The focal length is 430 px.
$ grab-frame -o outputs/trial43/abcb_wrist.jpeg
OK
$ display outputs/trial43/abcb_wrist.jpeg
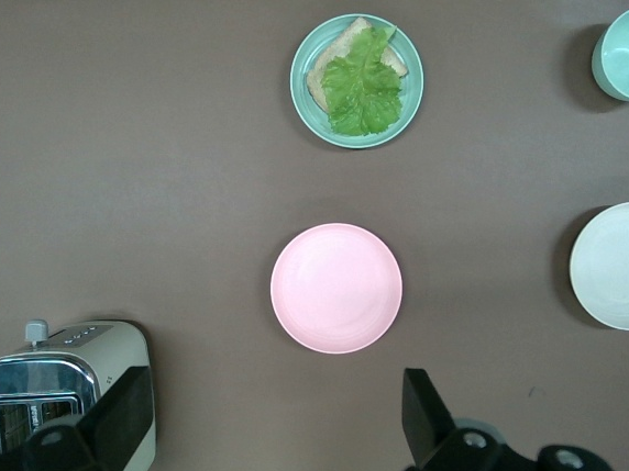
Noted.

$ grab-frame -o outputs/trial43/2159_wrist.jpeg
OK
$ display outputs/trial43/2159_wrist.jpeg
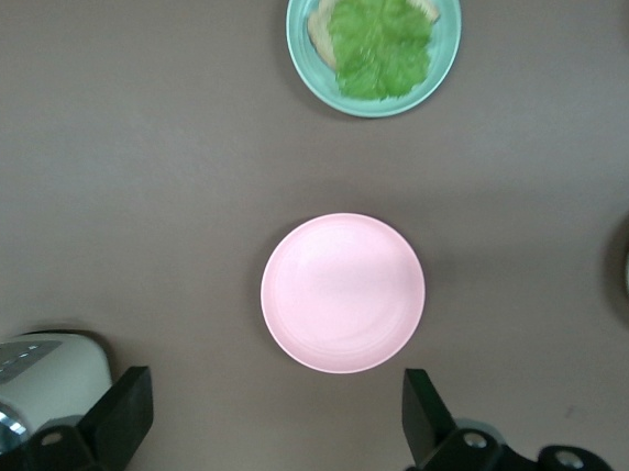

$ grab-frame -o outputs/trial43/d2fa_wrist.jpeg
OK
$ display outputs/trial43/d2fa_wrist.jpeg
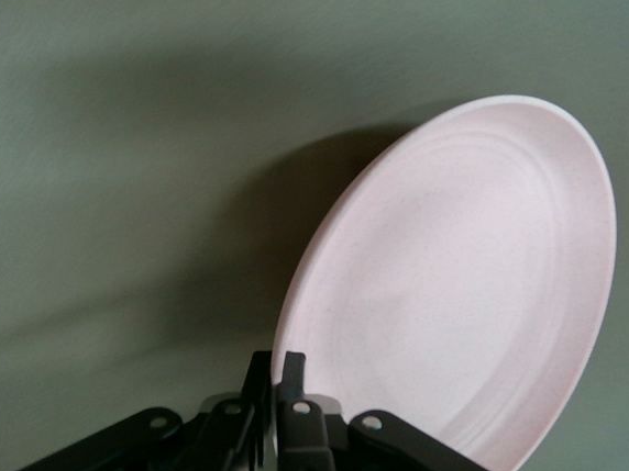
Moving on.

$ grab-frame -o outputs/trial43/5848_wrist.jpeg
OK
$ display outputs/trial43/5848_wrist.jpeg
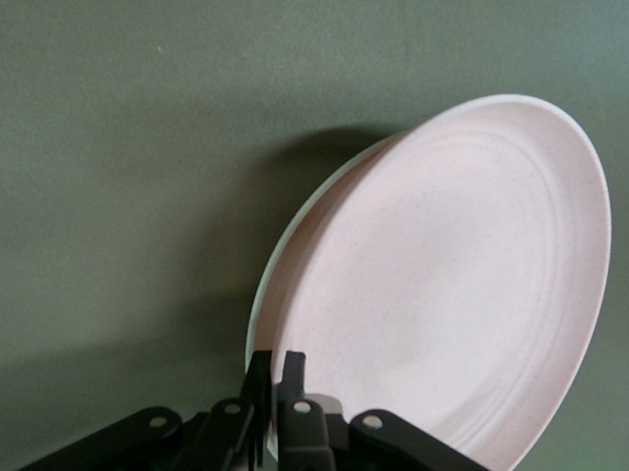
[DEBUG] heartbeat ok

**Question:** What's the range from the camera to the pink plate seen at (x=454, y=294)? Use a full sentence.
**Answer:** From the viewpoint of this photo, the pink plate seen at (x=454, y=294) is 20.6 centimetres away.

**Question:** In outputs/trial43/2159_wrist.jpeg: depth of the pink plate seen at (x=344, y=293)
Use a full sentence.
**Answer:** The distance between the camera and the pink plate seen at (x=344, y=293) comes out to 53.7 centimetres.

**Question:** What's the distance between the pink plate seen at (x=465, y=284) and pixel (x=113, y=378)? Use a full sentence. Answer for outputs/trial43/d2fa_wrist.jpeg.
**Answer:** The actual distance between the pink plate seen at (x=465, y=284) and pixel (x=113, y=378) is close to 15.9 centimetres.

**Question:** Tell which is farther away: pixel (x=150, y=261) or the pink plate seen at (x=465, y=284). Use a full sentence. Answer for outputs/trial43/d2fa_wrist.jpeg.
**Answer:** Between pixel (x=150, y=261) and the pink plate seen at (x=465, y=284), the one lying at greater depth is the pink plate seen at (x=465, y=284).

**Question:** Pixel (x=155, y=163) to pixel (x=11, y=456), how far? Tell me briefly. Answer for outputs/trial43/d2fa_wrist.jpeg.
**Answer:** Straight-line distance, pixel (x=155, y=163) to pixel (x=11, y=456): 13.1 centimetres.

